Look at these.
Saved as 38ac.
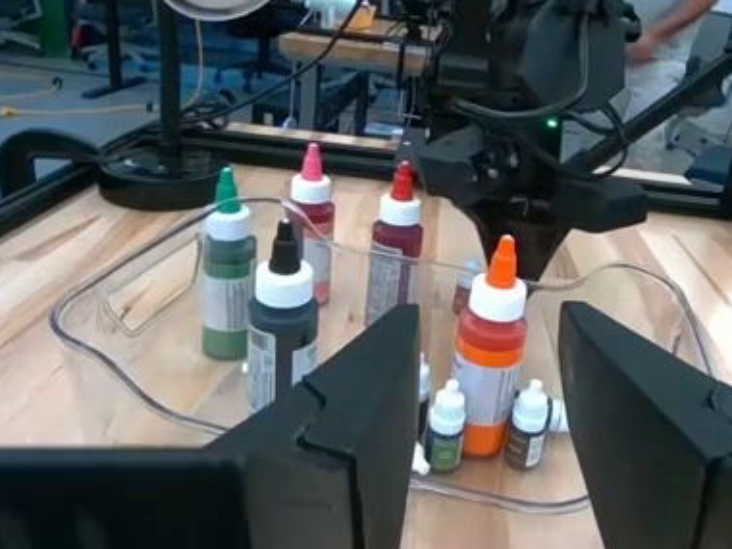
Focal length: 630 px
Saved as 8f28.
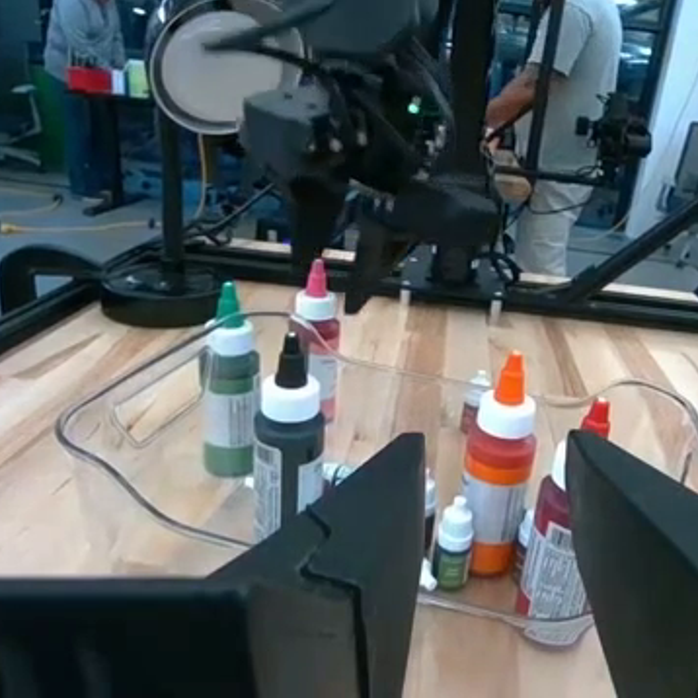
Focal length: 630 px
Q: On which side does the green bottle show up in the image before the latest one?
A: Left.
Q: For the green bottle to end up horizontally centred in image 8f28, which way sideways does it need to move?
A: Right.
